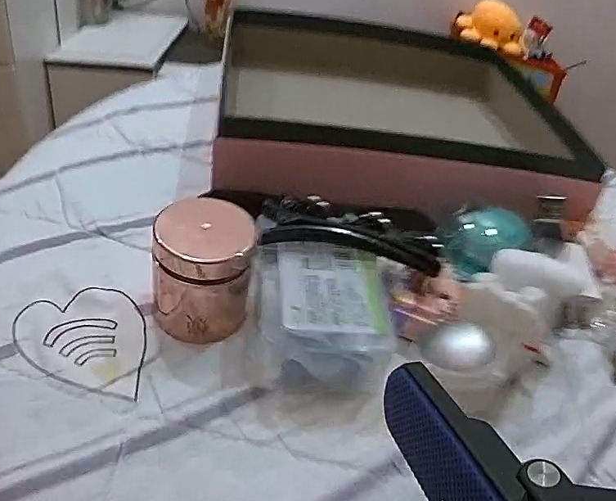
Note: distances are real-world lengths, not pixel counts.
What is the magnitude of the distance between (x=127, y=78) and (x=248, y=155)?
3.348 feet

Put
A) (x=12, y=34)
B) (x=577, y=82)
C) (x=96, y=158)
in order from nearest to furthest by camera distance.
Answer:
(x=96, y=158) < (x=12, y=34) < (x=577, y=82)

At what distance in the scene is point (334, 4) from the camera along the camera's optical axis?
1.39 m

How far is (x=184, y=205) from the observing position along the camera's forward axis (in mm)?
223

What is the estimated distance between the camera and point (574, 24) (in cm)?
138.0

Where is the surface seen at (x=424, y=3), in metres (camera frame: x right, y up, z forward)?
(0.393, 0.721, 1.376)

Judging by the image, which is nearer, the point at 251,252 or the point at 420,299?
the point at 251,252

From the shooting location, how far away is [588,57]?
1.45 m

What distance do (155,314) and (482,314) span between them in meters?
0.15

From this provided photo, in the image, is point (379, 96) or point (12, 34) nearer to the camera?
point (379, 96)

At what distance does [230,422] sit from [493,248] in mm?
186

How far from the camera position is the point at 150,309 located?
23.5 centimetres

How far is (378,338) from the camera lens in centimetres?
21.1

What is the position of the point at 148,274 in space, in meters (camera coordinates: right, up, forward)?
(-0.082, -0.013, 0.252)

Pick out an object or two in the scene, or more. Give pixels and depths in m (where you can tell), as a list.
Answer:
- rose-gold jar (202, 267): 0.205 m
- clear plastic box (319, 326)
- heart-shaped coaster (85, 340): 0.212 m
- black hairband (356, 236): 0.245 m

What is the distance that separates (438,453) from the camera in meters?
0.09

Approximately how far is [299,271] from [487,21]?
127.3cm

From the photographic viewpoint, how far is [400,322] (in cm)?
24.9
